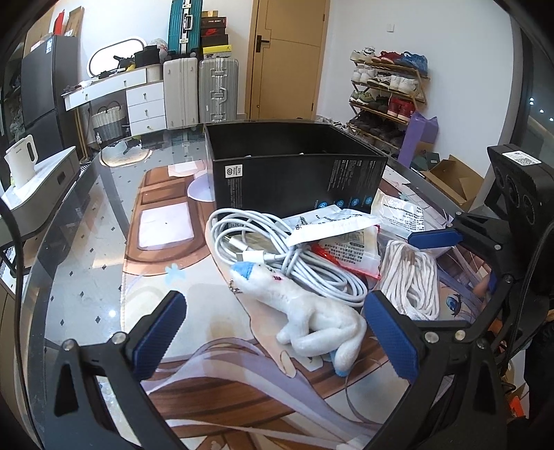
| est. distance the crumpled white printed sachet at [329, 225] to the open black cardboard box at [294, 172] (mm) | 55 |
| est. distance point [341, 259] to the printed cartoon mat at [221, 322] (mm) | 101 |
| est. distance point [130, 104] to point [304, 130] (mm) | 1854 |
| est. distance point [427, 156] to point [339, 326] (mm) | 1503 |
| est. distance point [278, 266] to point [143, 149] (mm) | 1878 |
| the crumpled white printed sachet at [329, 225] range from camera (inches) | 6 |
